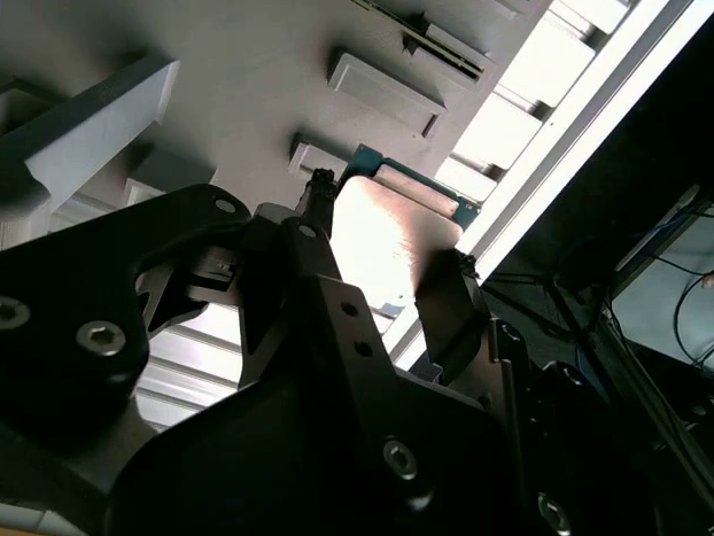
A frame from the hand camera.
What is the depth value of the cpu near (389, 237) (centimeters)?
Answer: Maybe 14.4 cm.
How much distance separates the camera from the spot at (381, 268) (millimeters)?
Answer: Its depth is about 151 mm.
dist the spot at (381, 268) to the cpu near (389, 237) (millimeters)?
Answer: Just about 12 mm.
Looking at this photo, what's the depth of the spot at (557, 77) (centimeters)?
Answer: I'd estimate 23.1 cm.
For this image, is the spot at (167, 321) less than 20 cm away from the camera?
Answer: Yes.
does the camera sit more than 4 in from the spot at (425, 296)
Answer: Yes.
